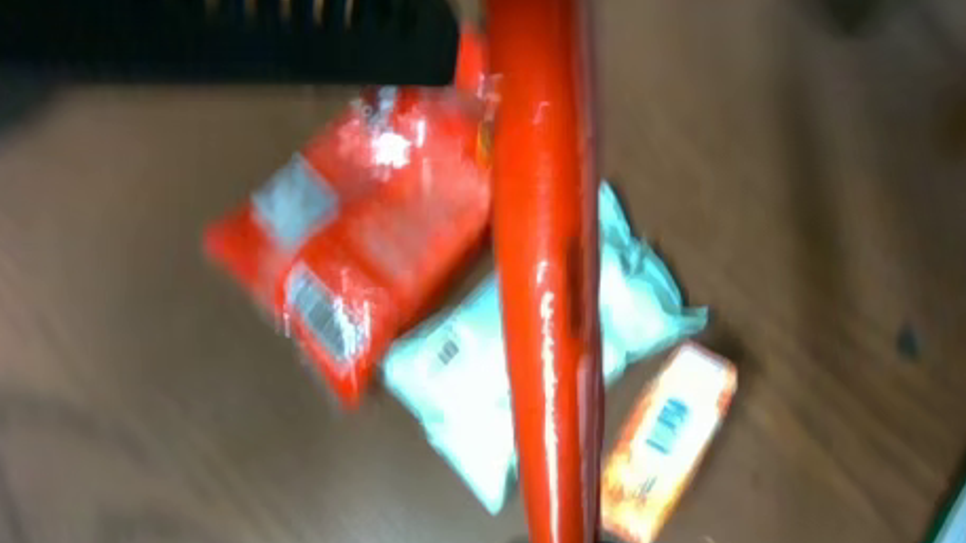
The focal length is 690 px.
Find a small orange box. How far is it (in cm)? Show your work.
Pixel: (677, 417)
Edges: (625, 423), (698, 462)
Size in pixels = sqrt((698 - 625)^2 + (462 - 423)^2) = 83 px
Real size ≈ 3.1 cm
Distance from the camera = focal length * real size / size in pixels = 690 * 3.1 / 83 = 25.8 cm
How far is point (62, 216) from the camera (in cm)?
34.5
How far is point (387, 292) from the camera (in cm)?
29.6
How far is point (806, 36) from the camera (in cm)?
35.2
